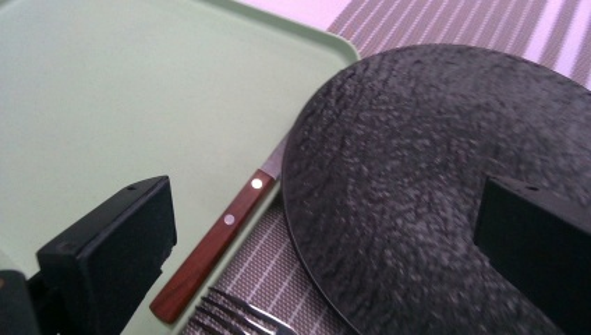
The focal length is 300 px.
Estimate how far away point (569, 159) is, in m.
0.18
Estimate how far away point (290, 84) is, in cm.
23.9
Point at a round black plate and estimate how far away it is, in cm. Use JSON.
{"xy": [438, 115], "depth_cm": 19.9}
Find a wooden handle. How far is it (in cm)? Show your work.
Location: (173, 298)
Opposite edges: (159, 317), (265, 175)
Span in the image = √((265 - 159)² + (317 - 175)²) = 177 px
Actual span ≈ 9.6 cm
Distance = focal length · actual span / span in the image = 300 · 9.6 / 177 = 16.3 cm
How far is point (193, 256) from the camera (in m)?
0.17
